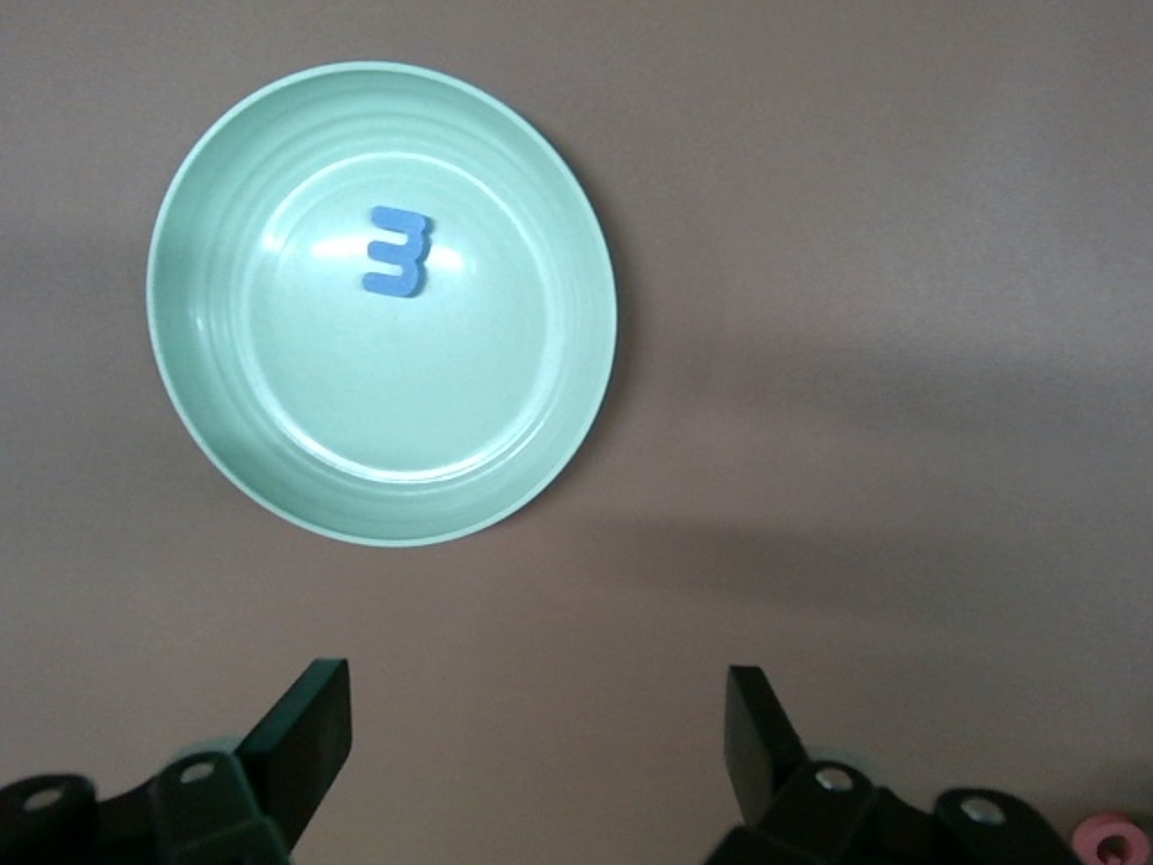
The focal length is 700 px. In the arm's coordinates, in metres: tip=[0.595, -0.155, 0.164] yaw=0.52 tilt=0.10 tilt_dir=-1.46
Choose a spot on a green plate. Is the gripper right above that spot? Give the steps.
Green plate: pixel (235, 453)
Spot straight below the gripper: (574, 508)
Offset right in the picture ~ -0.151 m
Offset up in the picture ~ 0.032 m
Picture right, in the arm's axes = (cos(yaw), sin(yaw)) = (cos(0.52), sin(0.52)) = (0.868, 0.497)
Picture up, in the arm's axes = (-sin(yaw), cos(yaw)) = (-0.497, 0.868)
Move = offset right * picture right + offset up * picture up = -0.151 * (0.868, 0.497) + 0.032 * (-0.497, 0.868) = (-0.147, -0.047) m
Target = tip + move = (0.595, -0.155) + (-0.147, -0.047) = (0.448, -0.202) m
Length of the move = sqrt((-0.147)**2 + (-0.047)**2) = 0.154 m
Lined up (within 0.02 m)? 0.154 >= 0.02, so no
